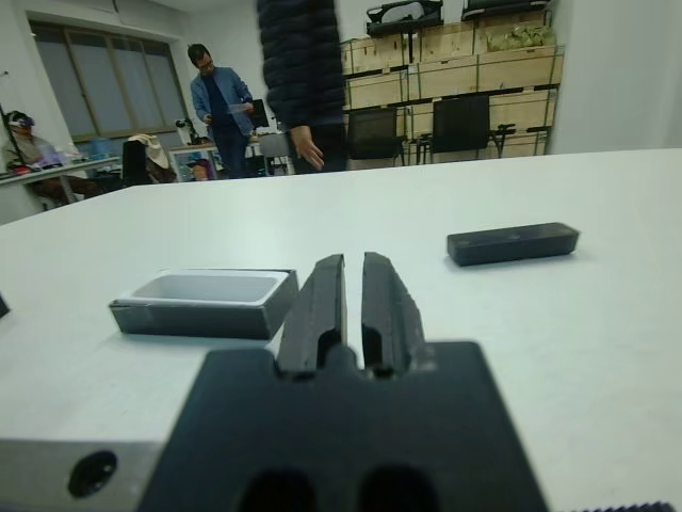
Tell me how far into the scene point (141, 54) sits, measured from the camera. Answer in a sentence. I'd say 4.27 m.
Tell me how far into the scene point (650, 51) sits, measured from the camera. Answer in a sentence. I'd say 1.82 m.
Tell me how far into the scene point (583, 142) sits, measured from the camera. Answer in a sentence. I'd say 2.17 m.
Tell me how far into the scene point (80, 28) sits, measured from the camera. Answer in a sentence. I'd say 3.57 m.
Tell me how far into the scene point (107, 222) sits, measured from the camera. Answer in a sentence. I'd say 0.49 m.
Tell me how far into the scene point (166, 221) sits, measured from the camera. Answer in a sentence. I'd say 0.45 m.
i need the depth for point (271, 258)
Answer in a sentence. It's 0.29 m away.
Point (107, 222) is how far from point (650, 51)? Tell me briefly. Straight line: 2.86 m.
